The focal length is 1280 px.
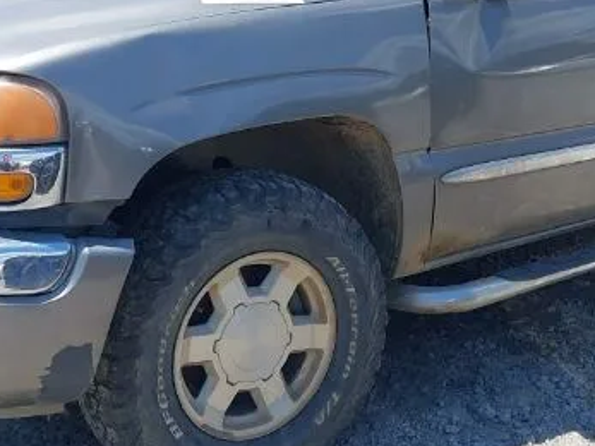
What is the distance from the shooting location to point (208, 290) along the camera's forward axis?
10.7ft

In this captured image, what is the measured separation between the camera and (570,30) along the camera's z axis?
3976mm

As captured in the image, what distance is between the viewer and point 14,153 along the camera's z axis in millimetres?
2907

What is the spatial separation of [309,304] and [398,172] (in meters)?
0.46

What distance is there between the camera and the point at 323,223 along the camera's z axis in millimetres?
3363

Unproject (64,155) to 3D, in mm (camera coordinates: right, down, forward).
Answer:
(-537, -157, 2938)

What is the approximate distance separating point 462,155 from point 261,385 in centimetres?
92

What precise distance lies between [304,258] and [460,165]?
2.18ft

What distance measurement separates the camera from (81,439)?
12.3 ft

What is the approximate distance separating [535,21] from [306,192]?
3.35 ft

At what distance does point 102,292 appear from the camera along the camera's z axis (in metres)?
2.99

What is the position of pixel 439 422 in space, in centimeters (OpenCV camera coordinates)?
(44, 61, 398)

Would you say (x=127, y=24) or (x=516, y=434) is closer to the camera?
(x=127, y=24)

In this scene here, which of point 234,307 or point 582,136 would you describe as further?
point 582,136

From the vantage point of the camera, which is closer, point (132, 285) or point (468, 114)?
point (132, 285)

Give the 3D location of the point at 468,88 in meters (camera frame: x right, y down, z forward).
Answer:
(0.50, -0.39, 3.71)

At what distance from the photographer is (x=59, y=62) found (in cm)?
295

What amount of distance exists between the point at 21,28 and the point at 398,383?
1815 millimetres

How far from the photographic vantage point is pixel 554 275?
4.10 metres

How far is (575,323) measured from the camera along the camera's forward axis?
15.8 ft

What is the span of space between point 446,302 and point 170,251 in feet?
3.33
